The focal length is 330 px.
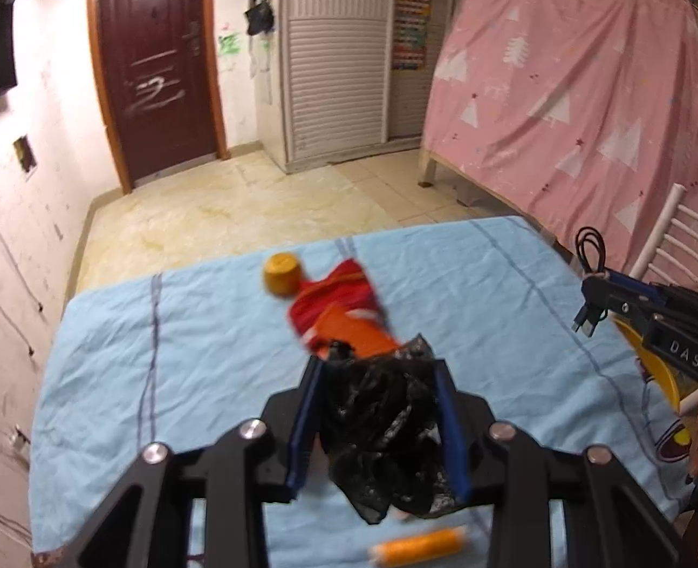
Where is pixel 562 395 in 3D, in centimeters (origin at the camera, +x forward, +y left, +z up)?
(21.6, -16.9, -9.0)

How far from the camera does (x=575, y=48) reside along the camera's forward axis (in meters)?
0.886

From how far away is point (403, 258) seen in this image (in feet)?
1.096

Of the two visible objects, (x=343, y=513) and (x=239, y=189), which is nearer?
(x=343, y=513)

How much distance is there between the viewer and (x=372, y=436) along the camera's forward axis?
92 mm

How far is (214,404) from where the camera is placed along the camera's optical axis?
220 millimetres

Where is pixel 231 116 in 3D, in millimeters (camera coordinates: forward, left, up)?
(2204, 917, 1274)

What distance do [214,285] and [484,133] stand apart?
1568mm

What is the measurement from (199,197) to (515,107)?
188.6 cm

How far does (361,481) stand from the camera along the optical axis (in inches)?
3.40

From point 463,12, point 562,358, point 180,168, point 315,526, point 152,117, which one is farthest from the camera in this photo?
point 180,168

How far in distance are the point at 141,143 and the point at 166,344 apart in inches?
96.91

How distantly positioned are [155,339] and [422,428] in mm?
257

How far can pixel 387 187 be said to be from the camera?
198.0 cm

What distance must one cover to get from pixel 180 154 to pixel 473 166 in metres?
2.078

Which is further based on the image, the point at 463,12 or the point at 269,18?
the point at 269,18

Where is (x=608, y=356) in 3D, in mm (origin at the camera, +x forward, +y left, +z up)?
(237, -242, -68)

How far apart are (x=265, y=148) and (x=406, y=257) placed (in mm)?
2374

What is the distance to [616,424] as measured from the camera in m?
0.189

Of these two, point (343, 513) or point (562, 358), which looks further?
point (562, 358)

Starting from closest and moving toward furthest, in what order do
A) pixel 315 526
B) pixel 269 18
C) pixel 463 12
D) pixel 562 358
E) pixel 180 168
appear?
pixel 315 526 → pixel 562 358 → pixel 463 12 → pixel 269 18 → pixel 180 168

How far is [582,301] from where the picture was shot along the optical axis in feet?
0.950

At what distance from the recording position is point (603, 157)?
97.9 cm
